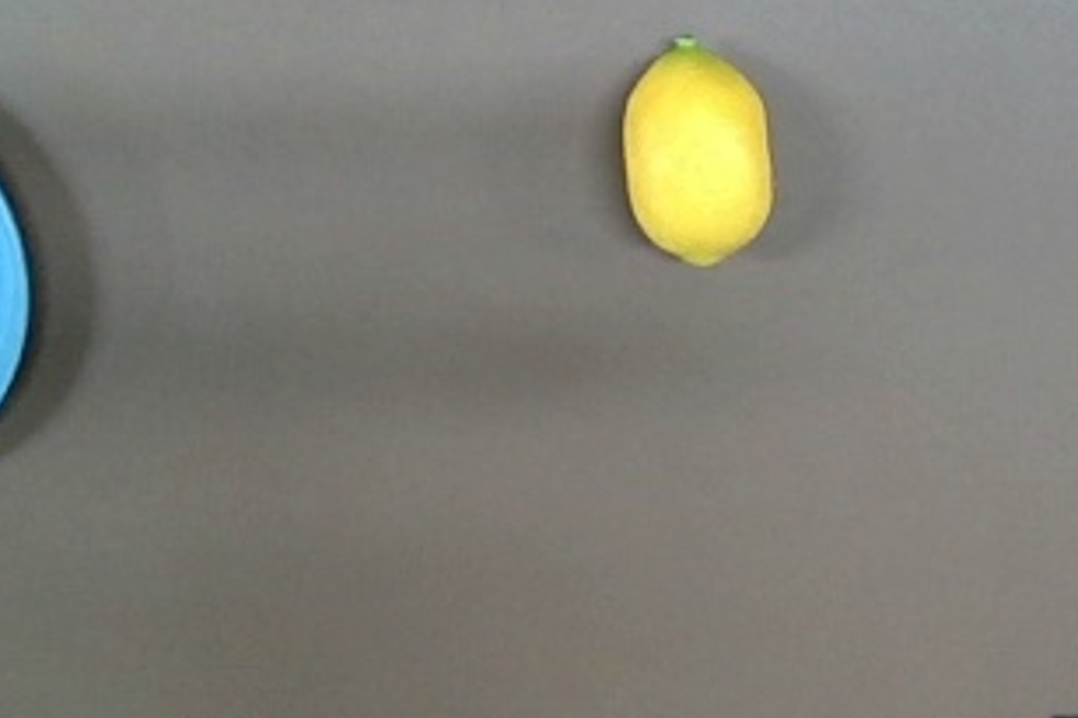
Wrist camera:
Suppose a robot must pull the yellow lemon, not push it, so it lines up with the image centre. Which side of the yellow lemon should the gripper hold, right or left?
Answer:
left
Suppose the image is cut down the middle and the two halves trade places. Would the yellow lemon then sit in the left-hand half?
Answer:
yes
